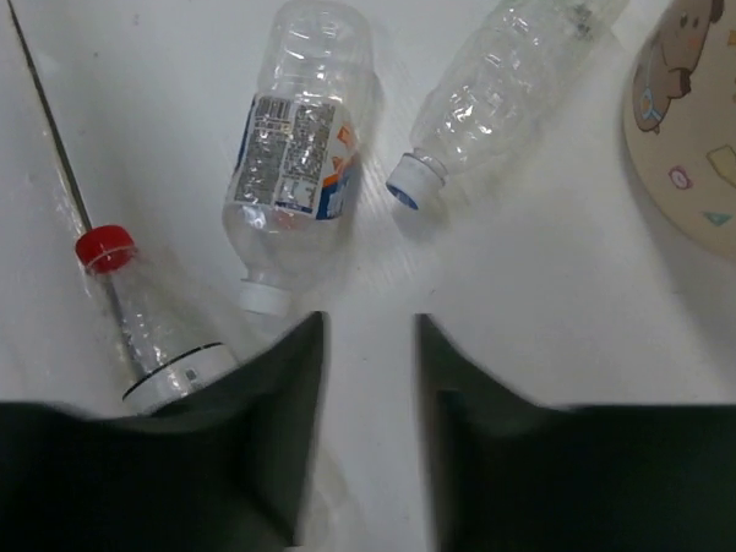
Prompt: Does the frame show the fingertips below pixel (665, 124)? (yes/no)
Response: Yes.

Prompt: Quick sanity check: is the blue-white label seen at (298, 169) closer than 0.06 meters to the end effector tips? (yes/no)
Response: no

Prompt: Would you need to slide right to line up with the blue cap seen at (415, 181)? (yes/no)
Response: yes

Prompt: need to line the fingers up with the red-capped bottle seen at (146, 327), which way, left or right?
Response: left

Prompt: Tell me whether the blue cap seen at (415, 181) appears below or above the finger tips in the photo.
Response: Above.

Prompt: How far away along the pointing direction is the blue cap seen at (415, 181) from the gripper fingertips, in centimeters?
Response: Approx. 14 centimeters.

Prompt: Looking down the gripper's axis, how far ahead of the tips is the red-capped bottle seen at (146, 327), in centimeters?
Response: About 9 centimeters.

